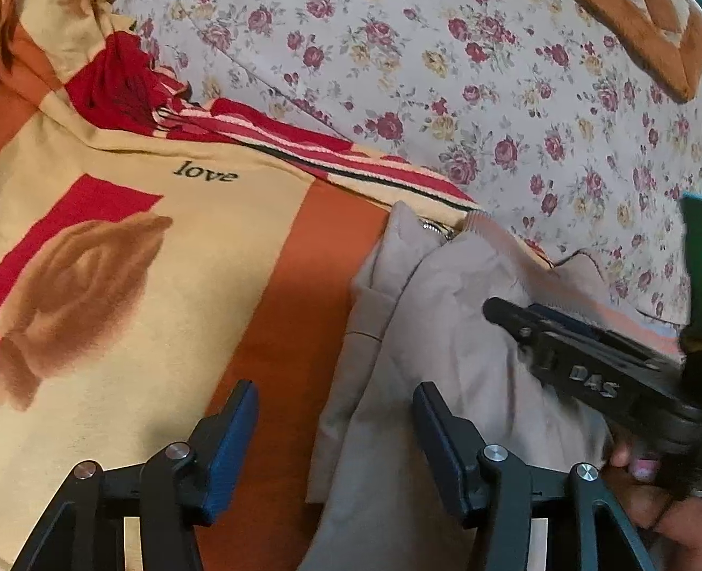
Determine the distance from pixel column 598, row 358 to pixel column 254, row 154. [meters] My estimate is 0.253 m.
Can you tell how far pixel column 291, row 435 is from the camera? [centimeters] The camera is 12.2 cm from pixel column 291, row 435.
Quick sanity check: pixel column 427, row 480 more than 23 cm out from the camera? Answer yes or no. no
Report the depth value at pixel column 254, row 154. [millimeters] 236 mm or so.
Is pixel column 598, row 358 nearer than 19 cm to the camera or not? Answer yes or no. yes
